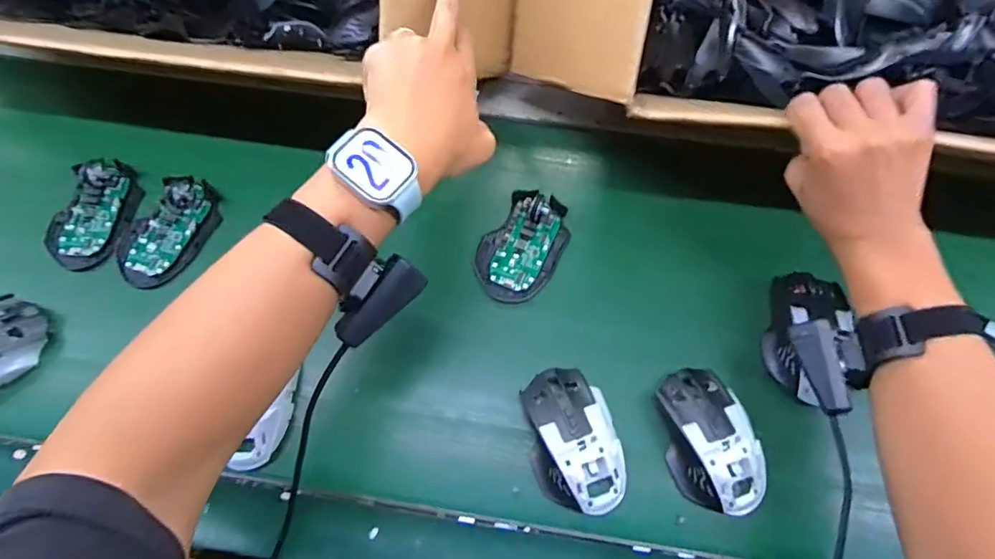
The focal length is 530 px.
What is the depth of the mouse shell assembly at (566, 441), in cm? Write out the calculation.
Opposite edges: (562, 368), (590, 515)
Physical size ≈ 12.2 cm
Size in pixels = sqrt((590 - 562)^2 + (515 - 368)^2) = 150 px
Depth = focal length * physical size / size in pixels = 530 * 12.2 / 150 = 43.1 cm
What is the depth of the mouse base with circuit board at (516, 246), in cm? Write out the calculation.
Opposite edges: (556, 199), (488, 297)
Physical size ≈ 11.4 cm
Size in pixels = sqrt((556 - 488)^2 + (297 - 199)^2) = 119 px
Depth = focal length * physical size / size in pixels = 530 * 11.4 / 119 = 50.8 cm
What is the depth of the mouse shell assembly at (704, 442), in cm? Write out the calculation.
Opposite edges: (677, 369), (743, 516)
Physical size ≈ 13.1 cm
Size in pixels = sqrt((743 - 677)^2 + (516 - 369)^2) = 161 px
Depth = focal length * physical size / size in pixels = 530 * 13.1 / 161 = 43.1 cm
